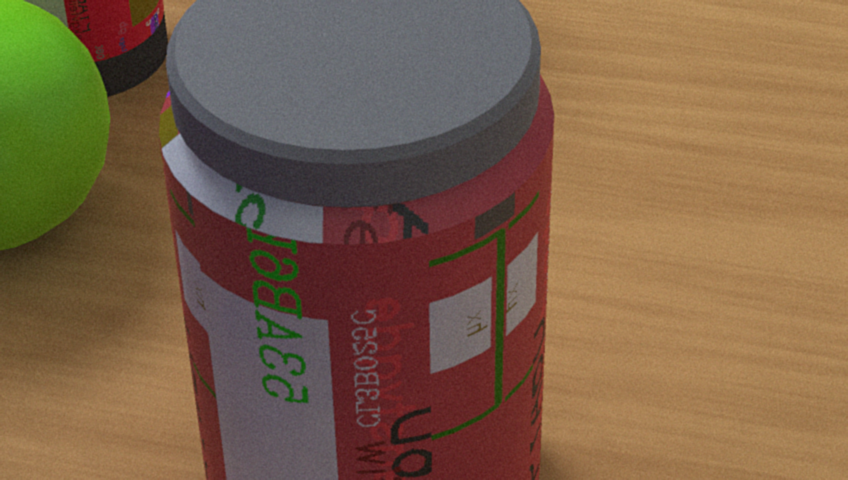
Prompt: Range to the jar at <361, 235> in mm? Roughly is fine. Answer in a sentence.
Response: I'd estimate 373 millimeters.

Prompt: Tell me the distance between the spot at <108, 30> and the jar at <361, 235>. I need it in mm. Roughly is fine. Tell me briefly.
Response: Straight line: 249 millimeters.

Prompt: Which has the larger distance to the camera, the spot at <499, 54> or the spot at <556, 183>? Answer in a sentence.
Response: The spot at <556, 183> is the more distant one.

